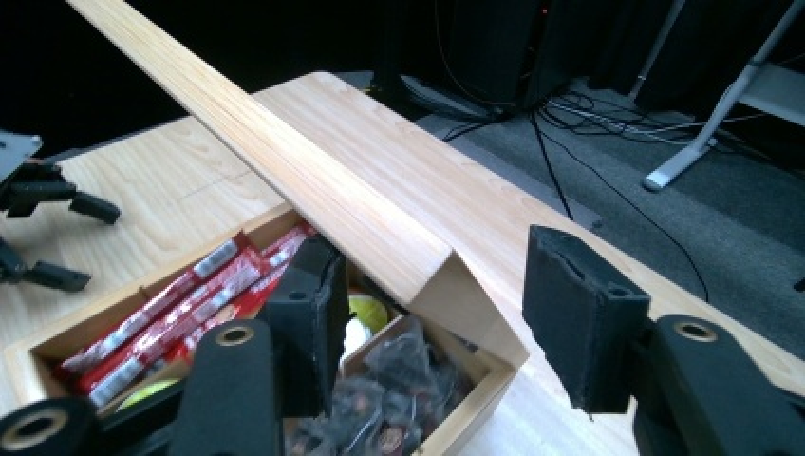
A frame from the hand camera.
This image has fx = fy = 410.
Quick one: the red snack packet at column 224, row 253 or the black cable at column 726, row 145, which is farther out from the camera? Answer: The black cable.
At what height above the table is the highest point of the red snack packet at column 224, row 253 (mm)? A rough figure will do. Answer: Approximately 73 millimetres.
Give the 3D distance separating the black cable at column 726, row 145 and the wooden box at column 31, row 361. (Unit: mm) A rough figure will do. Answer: Approximately 2206 millimetres.
